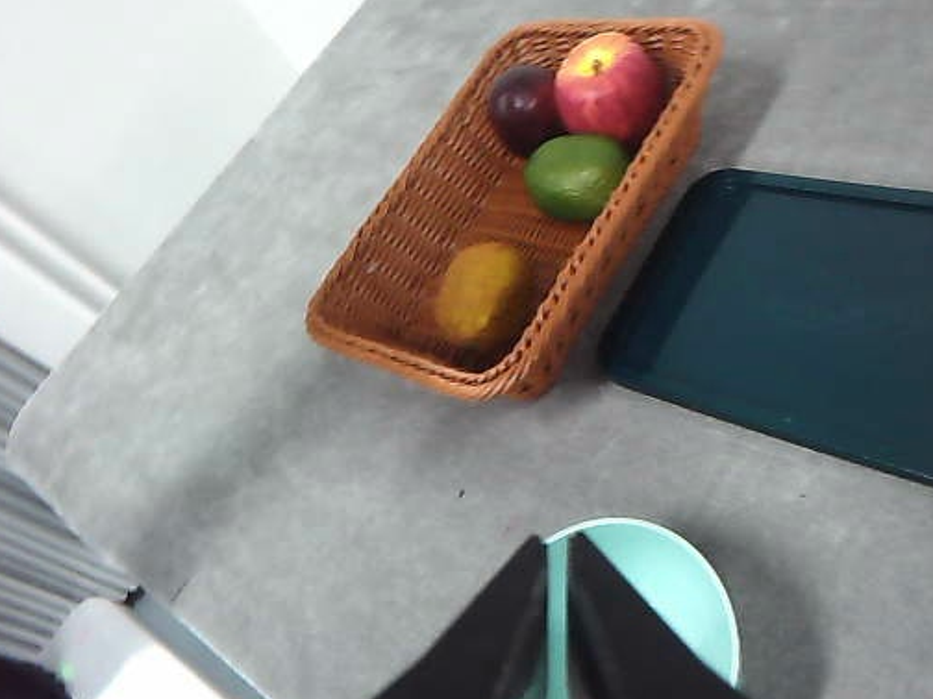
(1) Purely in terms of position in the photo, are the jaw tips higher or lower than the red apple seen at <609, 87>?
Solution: In the photo, the jaw tips appear lower than the red apple seen at <609, 87>.
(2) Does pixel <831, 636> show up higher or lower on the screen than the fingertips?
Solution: In the image, pixel <831, 636> appears lower than the fingertips.
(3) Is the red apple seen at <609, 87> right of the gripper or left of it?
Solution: Looks like right.
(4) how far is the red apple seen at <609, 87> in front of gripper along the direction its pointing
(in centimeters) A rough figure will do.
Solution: About 45 cm, forward only.
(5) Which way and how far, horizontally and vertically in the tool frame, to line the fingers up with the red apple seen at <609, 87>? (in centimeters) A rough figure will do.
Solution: Go 4 cm right and 4 cm up.
